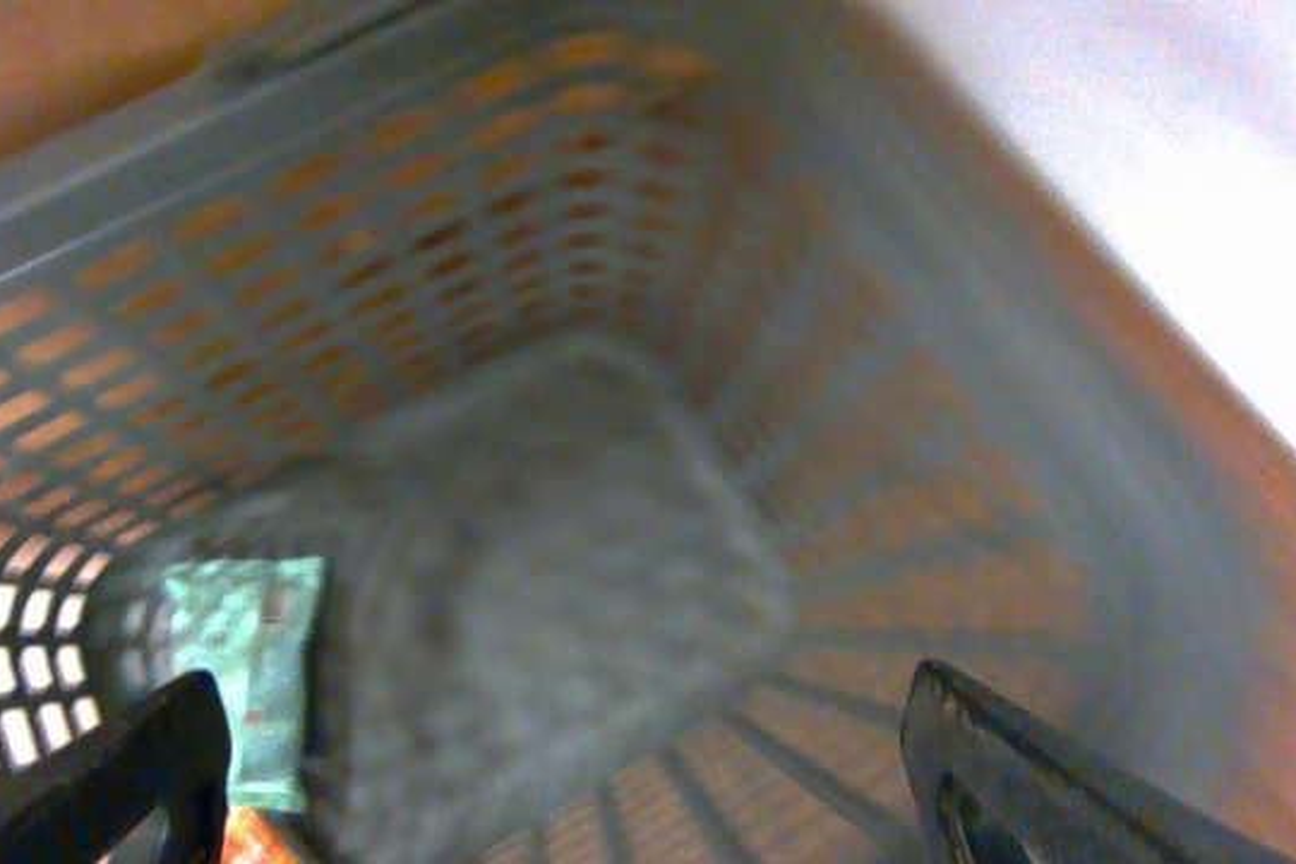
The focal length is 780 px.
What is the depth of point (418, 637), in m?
0.425
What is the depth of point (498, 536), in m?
0.439
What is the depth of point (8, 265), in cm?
23.3
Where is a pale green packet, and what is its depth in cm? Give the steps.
Location: (246, 601)
Edge pixels: (243, 562), (243, 805)
Span in the image = 805 - 562 = 243 px
Actual span: about 12.5 cm
Depth = focal length * actual span / span in the image = 780 * 12.5 / 243 = 40.1 cm
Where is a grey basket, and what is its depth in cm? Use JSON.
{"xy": [572, 253], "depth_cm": 38.3}
